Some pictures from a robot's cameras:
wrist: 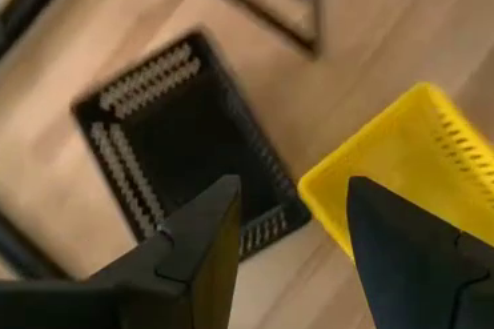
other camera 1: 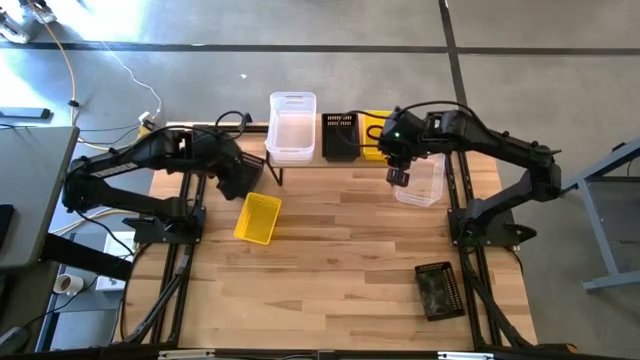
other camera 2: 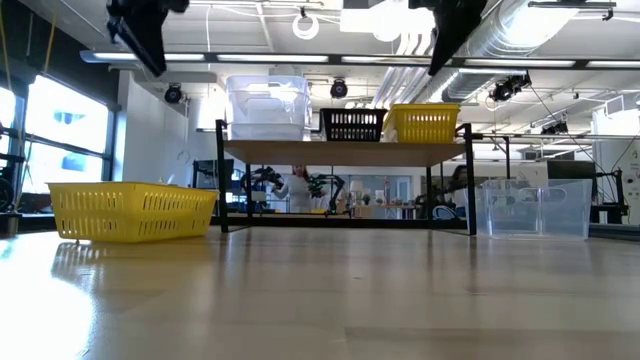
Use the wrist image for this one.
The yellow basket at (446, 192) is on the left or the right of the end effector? right
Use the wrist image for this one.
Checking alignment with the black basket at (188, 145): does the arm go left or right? left
